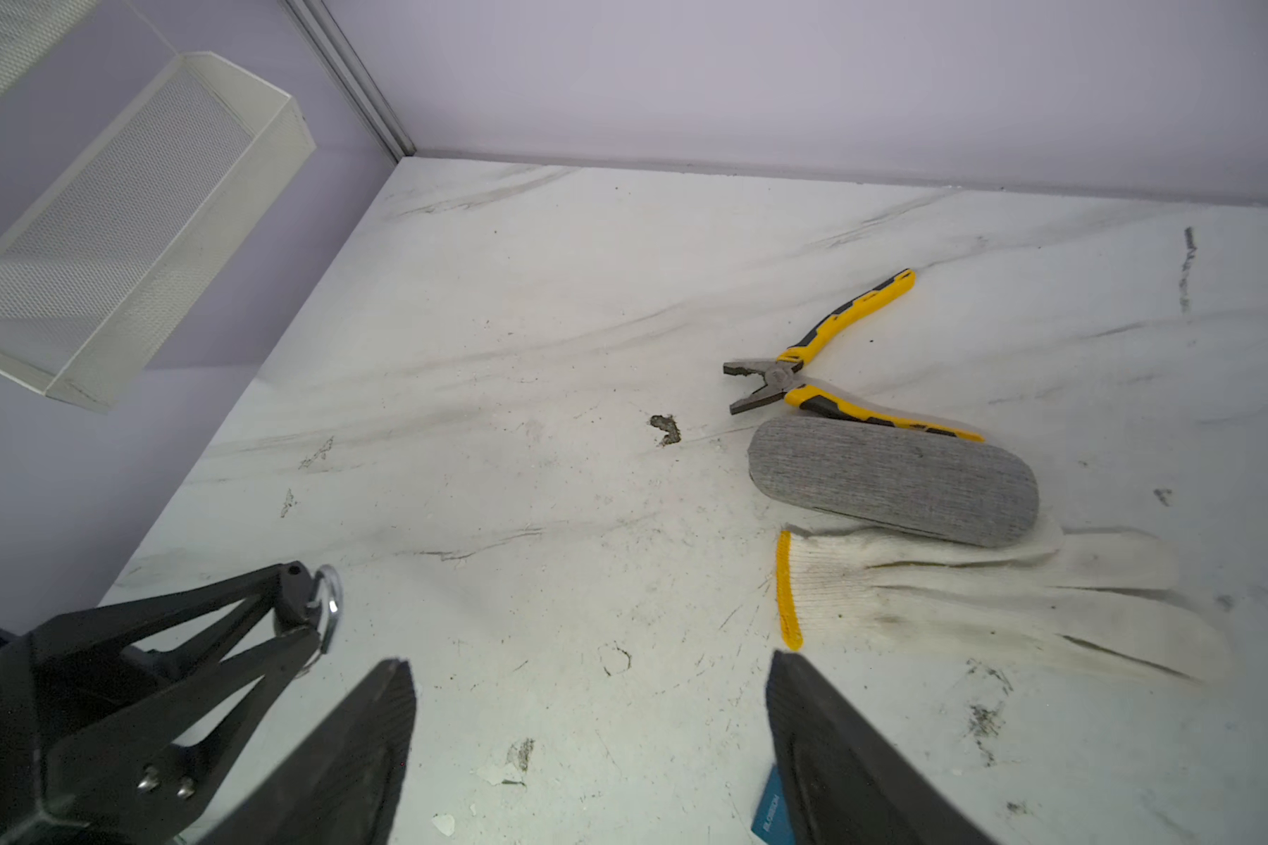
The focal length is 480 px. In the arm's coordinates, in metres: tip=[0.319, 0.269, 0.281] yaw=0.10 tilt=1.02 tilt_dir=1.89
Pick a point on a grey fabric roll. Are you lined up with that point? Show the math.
Grey fabric roll: at (933, 485)
Where the gripper would land if lowered straight down: (711, 691)
Error right in the picture ≈ 0.150 m
Error up in the picture ≈ 0.102 m
Picture right, in the arm's axes = (cos(yaw), sin(yaw)) = (cos(0.10), sin(0.10)) = (0.995, 0.100)
Picture up, in the arm's axes = (-sin(yaw), cos(yaw)) = (-0.100, 0.995)
Move = error right * picture right + error up * picture up = 0.150 * (0.995, 0.100) + 0.102 * (-0.100, 0.995) = (0.139, 0.116) m
Target = tip + move = (0.319, 0.269) + (0.139, 0.116) = (0.458, 0.385) m
Distance to move = sqrt(0.139^2 + 0.116^2) = 0.181 m
Lined up (within 0.02 m)? 0.181 >= 0.02, so no
